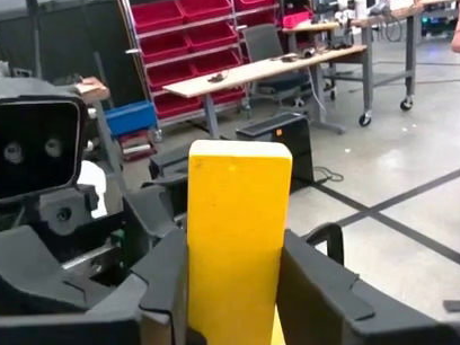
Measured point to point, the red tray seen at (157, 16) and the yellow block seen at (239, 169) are 15ft apart.
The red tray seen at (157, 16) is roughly 1ft across.
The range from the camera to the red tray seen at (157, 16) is 13ft.
